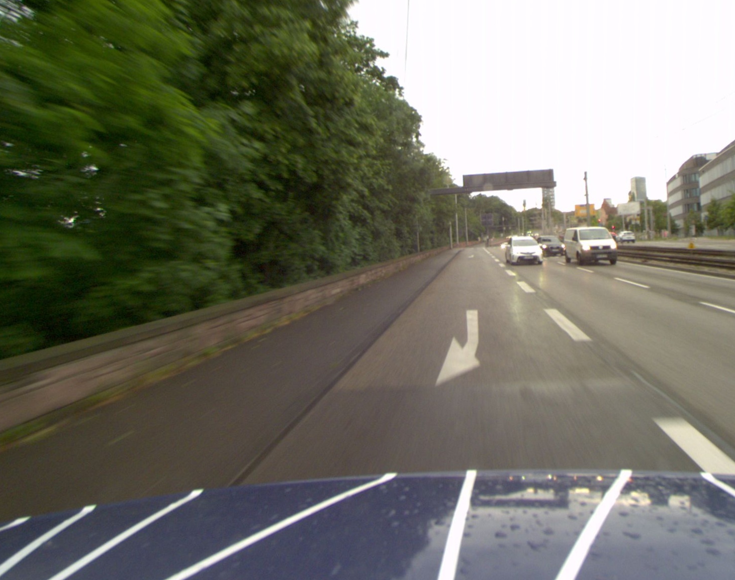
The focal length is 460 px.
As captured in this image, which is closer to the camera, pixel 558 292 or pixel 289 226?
pixel 289 226

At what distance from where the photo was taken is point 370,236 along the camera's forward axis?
19.0 m

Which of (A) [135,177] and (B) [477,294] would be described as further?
(B) [477,294]

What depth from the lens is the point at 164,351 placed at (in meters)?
6.13

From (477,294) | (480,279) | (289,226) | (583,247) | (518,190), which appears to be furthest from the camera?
(518,190)

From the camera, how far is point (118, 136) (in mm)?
6195

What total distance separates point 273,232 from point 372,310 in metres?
2.97

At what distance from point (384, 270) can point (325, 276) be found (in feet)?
12.8

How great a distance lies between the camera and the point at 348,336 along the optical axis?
8255mm

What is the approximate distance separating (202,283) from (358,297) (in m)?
6.64

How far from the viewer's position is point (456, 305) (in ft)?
37.2

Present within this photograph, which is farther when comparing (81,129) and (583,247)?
(583,247)

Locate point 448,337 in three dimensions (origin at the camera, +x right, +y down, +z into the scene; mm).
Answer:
(1459, 810, 7890)

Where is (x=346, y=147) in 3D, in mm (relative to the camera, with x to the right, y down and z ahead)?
(-456, -3677, 11888)

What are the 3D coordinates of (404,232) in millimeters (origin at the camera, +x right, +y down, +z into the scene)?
(2541, -3565, 28569)

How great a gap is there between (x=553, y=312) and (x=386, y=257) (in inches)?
507

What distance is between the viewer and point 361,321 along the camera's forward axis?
9.61 metres

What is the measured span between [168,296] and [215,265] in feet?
5.23

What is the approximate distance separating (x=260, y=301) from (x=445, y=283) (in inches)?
350

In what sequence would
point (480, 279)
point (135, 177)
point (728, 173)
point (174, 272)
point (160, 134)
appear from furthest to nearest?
point (728, 173) → point (480, 279) → point (135, 177) → point (174, 272) → point (160, 134)

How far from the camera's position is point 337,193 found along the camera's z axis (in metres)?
11.8

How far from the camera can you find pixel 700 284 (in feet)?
39.1

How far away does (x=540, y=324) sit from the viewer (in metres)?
8.35
